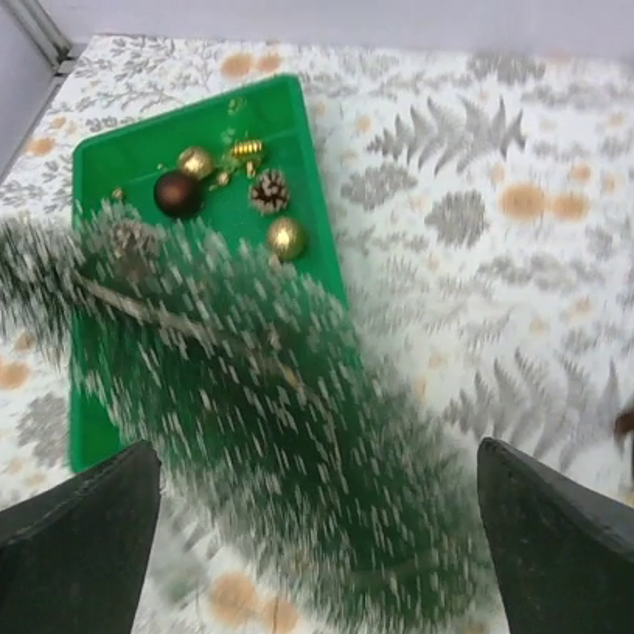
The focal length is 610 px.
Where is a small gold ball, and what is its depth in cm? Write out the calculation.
Pixel: (286, 236)
Edges: (286, 218), (286, 260)
Size in pixels = 260 - 218 = 42 px
Actual size ≈ 3.8 cm
Depth = focal length · actual size / size in pixels = 610 · 3.8 / 42 = 55.2 cm
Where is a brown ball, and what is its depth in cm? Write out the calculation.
Pixel: (179, 195)
Edges: (154, 195), (202, 195)
Size in pixels = 202 - 154 = 48 px
Actual size ≈ 4.8 cm
Depth = focal length · actual size / size in pixels = 610 · 4.8 / 48 = 61.0 cm
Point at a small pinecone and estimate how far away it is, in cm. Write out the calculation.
Pixel: (269, 193)
Edges: (261, 172), (275, 212)
Size in pixels = √((275 - 261)² + (212 - 172)²) = 42 px
Actual size ≈ 3.9 cm
Depth = focal length · actual size / size in pixels = 610 · 3.9 / 42 = 56.6 cm
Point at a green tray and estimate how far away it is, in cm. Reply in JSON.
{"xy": [264, 109], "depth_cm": 62.3}
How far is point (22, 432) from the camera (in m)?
0.585
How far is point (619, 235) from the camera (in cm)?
52.1
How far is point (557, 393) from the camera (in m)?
0.482
